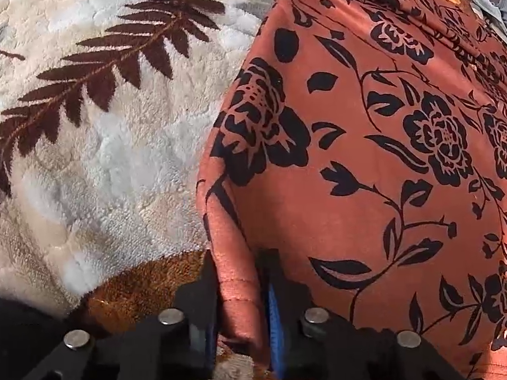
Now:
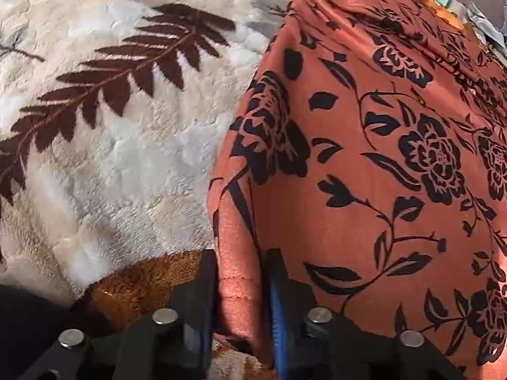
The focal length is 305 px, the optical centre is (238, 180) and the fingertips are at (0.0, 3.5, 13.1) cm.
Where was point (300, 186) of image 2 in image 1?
[301, 176]
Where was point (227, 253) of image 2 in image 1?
[223, 256]
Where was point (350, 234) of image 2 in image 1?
[358, 223]
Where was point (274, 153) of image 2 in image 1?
[261, 148]
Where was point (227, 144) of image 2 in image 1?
[209, 143]
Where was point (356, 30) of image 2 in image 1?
[352, 7]
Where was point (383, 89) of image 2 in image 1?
[384, 67]
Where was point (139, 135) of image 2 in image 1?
[126, 130]
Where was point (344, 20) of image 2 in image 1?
out of view
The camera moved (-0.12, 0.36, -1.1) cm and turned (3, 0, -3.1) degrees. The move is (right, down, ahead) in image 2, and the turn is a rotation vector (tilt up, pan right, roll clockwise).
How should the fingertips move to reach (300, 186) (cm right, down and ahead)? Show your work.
Match in image 1: (301, 176)
Lens distortion: small
With the camera's turn undone = (301, 176) rotated by (-3, 0, 3.1) degrees = (301, 195)
Parallax in y = 195 − 186 = 9 px, too small to triangulate
Depth ≈ 15.4 cm
Right of the camera = (x − centre x) × depth / focal length = (300 − 238) × 15.4 / 305 = 3.1 cm
Down from the camera = (y − centre y) × depth / focal length = (186 − 180) × 15.4 / 305 = 0.3 cm
From the fingertips = (right, down, depth) − fingertips = (3.1, 0.3, 15.4) − (0.0, 3.5, 13.1) = (3.1, -3.2, 2.3) cm
Between the fingers? no
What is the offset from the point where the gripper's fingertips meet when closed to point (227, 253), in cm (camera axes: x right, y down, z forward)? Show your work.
Match in image 1: (223, 256)
Lens distortion: small
With the camera's turn undone = (223, 256) rotated by (-3, 0, 3.1) degrees = (218, 272)
Parallax in y = 272 − 253 = 19 px
Pixels from centre = 272 − 180 = 92 px
Depth = (focal length × move down − pixels from centre × move ahead) / parallax = (305 × 0.36 − 92 × (-1.1)) / 19 = (109.8 − (-101.2)) / 19 = 211 / 19 = 11.1 cm
Right of the camera = (x − centre x) × depth / focal length = (227 − 238) × 11.1 / 305 = -0.4 cm
Down from the camera = (y − centre y) × depth / focal length = (253 − 180) × 11.1 / 305 = 2.7 cm
From the fingertips = (right, down, depth) − fingertips = (-0.4, 2.7, 11.1) − (0.0, 3.5, 13.1) = (-0.4, -0.8, -2.0) cm
Between the fingers? maybe
